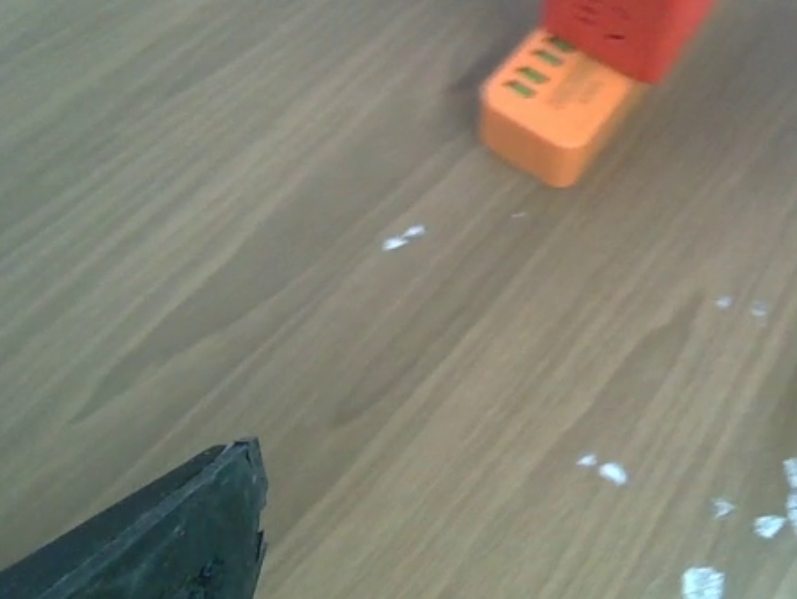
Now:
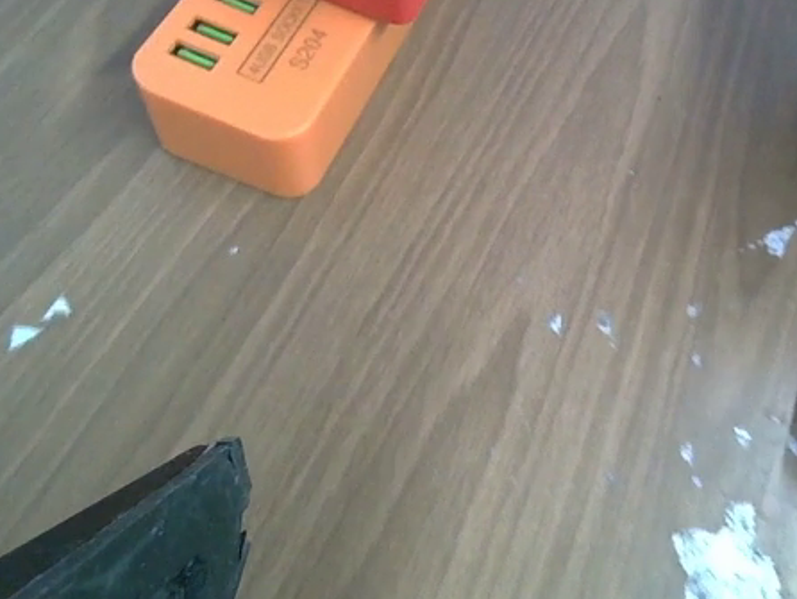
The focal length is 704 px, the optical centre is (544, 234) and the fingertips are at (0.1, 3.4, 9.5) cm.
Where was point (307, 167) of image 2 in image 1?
[573, 169]
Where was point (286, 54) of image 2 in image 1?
[577, 94]
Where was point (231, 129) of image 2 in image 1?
[536, 136]
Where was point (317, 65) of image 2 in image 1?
[594, 103]
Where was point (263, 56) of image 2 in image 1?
[562, 93]
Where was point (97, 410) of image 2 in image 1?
[430, 296]
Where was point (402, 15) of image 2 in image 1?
[653, 79]
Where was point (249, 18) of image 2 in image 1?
[556, 69]
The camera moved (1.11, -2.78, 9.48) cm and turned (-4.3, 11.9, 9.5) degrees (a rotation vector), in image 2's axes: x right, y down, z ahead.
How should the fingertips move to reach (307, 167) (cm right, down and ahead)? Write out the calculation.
Match in image 1: (573, 169)
Lens distortion: small
Corrected for the turn = (573, 169) rotated by (4.3, -11.9, -9.5) degrees = (410, 122)
Parallax in x = 410 - 307 = 103 px
Pixels from centre = 410 - 544 = -134 px
Depth = (focal length * move right - pixels from centre * move ahead) / parallax = (704 * 1.11 - (-134) * 9.48) / 103 = (781.44 - (-1270.32)) / 103 = 2051.76 / 103 = 19.9 cm
Right of the camera = (x - centre x) * depth / focal length = (307 - 544) * 19.9 / 704 = -6.7 cm
Down from the camera = (y - centre y) * depth / focal length = (167 - 234) * 19.9 / 704 = -1.9 cm
From the fingertips = (right, down, depth) - fingertips = (-6.7, -1.9, 19.9) - (0.1, 3.4, 9.5) = (-6.8, -5.3, 10.4) cm
Would the fingertips close on that exact spot? no
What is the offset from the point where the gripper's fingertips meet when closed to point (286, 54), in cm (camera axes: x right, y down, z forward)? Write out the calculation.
Match in image 1: (577, 94)
Lens distortion: small
Corrected for the turn = (577, 94) rotated by (4.3, -11.9, -9.5) degrees = (401, 44)
Parallax in x = 401 - 286 = 115 px
Pixels from centre = 401 - 544 = -143 px
Depth = (focal length * move right - pixels from centre * move ahead) / parallax = (704 * 1.11 - (-143) * 9.48) / 115 = (781.44 - (-1355.64)) / 115 = 2137.08 / 115 = 18.6 cm
Right of the camera = (x - centre x) * depth / focal length = (286 - 544) * 18.6 / 704 = -6.8 cm
Down from the camera = (y - centre y) * depth / focal length = (54 - 234) * 18.6 / 704 = -4.8 cm
From the fingertips = (right, down, depth) - fingertips = (-6.8, -4.8, 18.6) - (0.1, 3.4, 9.5) = (-6.9, -8.2, 9.1) cm
Would the fingertips close on that exact spot? no
